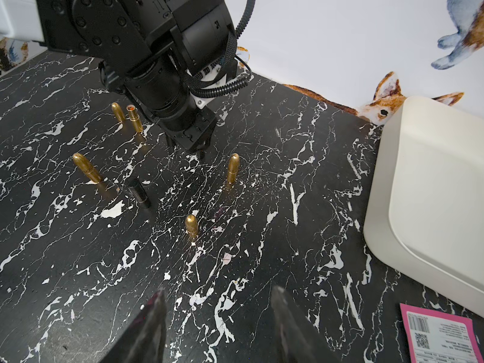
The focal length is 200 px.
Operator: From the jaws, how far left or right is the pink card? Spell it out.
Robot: right by thirteen inches
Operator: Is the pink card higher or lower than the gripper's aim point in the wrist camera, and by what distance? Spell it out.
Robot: down by nine inches
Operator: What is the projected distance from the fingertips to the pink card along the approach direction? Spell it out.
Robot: five inches
